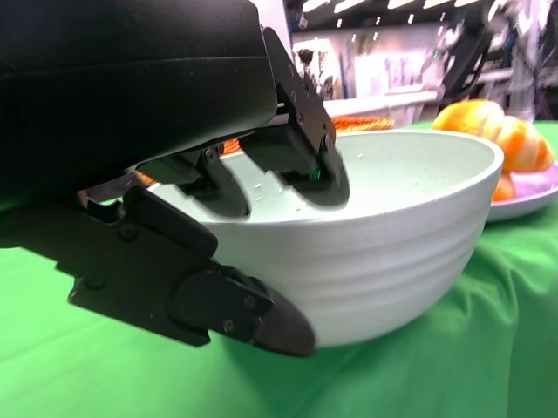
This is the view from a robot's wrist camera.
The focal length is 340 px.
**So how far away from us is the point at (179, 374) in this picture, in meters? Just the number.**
0.182

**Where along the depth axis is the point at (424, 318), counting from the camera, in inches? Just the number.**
7.6

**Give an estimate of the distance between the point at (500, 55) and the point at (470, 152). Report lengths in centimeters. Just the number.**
285.2

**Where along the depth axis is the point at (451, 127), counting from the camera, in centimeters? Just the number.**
31.7

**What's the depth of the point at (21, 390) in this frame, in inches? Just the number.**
7.4

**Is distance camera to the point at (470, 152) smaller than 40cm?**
yes

